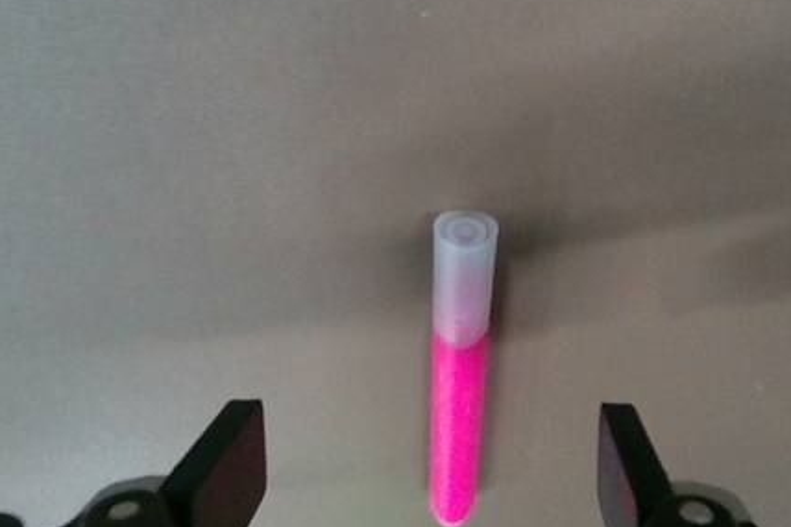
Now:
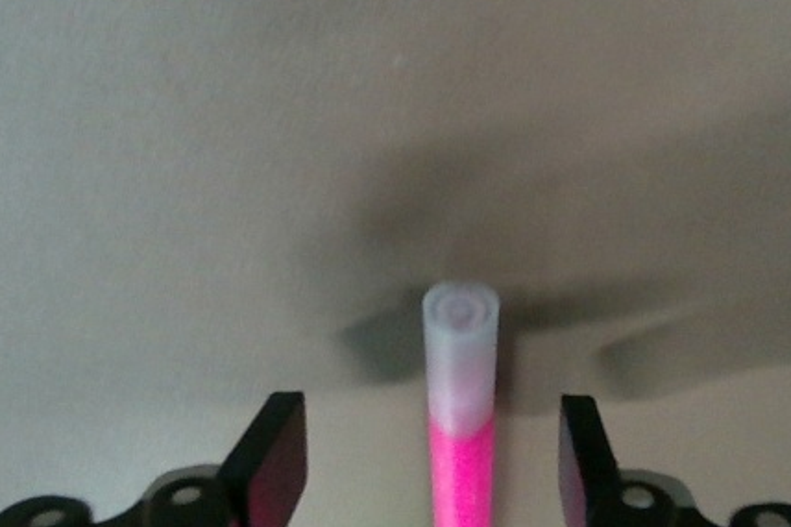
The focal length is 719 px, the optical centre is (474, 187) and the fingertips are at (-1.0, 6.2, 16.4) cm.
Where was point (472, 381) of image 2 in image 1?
[473, 295]
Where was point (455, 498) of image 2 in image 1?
[451, 409]
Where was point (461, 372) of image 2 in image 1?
[464, 285]
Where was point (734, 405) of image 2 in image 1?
[693, 326]
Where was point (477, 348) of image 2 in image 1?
[479, 265]
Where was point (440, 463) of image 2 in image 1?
[440, 373]
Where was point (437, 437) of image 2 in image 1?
[438, 346]
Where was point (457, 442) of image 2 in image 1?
[457, 353]
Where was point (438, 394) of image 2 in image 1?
[443, 305]
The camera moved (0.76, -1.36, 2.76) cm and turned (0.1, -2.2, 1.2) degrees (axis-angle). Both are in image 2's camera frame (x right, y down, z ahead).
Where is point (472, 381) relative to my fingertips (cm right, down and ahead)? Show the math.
Match in image 1: (473, 295)
Lens distortion: small
Corrected for the turn = (473, 295) rotated by (-0.1, 2.2, -1.2) degrees = (503, 296)
Shift in y = 296 - 381 = -85 px
Pixels from centre = 296 - 187 = 109 px
Depth = (focal length · move down - pixels from centre · move ahead) / shift = (719 · (-1.36) - 109 · 2.76) / (-85) = (-977.84 - 300.84) / (-85) = -1278.68 / (-85) = 15.0 cm
Right of the camera = (x - centre x) · depth / focal length = (472 - 474) · 15.0 / 719 = 0.0 cm
Down from the camera = (y - centre y) · depth / focal length = (381 - 187) · 15.0 / 719 = 4.0 cm
From the fingertips = (right, down, depth) - fingertips = (0.0, 4.0, 15.0) - (-1.0, 6.2, 16.4) = (1.0, -2.2, -1.4) cm
Would the fingertips close on that exact spot? no
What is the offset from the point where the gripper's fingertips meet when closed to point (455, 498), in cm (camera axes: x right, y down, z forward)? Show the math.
Match in image 1: (451, 409)
Lens distortion: small
Corrected for the turn = (451, 409) rotated by (-0.1, 2.2, -1.2) degrees = (483, 410)
Shift in y = 410 - 498 = -88 px
Pixels from centre = 410 - 187 = 223 px
Depth = (focal length · move down - pixels from centre · move ahead) / shift = (719 · (-1.36) - 223 · 2.76) / (-88) = (-977.84 - 615.48) / (-88) = -1593.32 / (-88) = 18.1 cm
Right of the camera = (x - centre x) · depth / focal length = (455 - 474) · 18.1 / 719 = -0.5 cm
Down from the camera = (y - centre y) · depth / focal length = (498 - 187) · 18.1 / 719 = 7.8 cm
From the fingertips = (right, down, depth) - fingertips = (-0.5, 7.8, 18.1) - (-1.0, 6.2, 16.4) = (0.5, 1.6, 1.7) cm
Would the fingertips close on that exact spot? no
